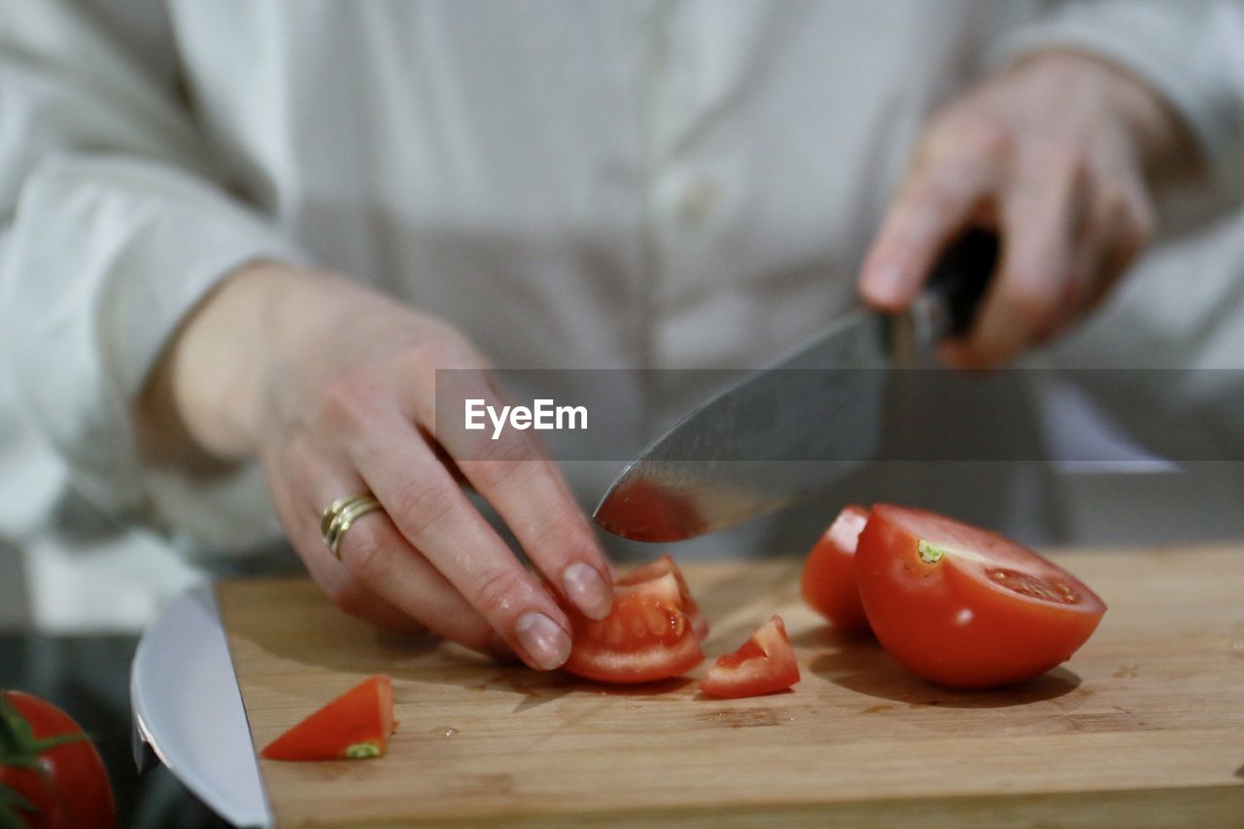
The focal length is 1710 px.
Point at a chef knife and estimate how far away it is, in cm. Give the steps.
Location: (791, 417)
Endpoints: (623, 536), (996, 257)
Span in pixels = √((996 − 623)² + (536 − 257)²) = 466 px
True span ≈ 15.1 cm
Depth = focal length × true span ÷ span in pixels = 1710 × 15.1 ÷ 466 = 55.4 cm
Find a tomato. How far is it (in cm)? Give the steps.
Location: (968, 602)
Endpoints: (856, 559), (1083, 643)
Span in pixels = √((1083 − 856)² + (643 − 559)²) = 242 px
True span ≈ 6.4 cm
Depth = focal length × true span ÷ span in pixels = 1710 × 6.4 ÷ 242 = 45.2 cm
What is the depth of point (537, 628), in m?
0.450
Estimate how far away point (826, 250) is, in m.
0.690
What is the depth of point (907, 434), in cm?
75.2
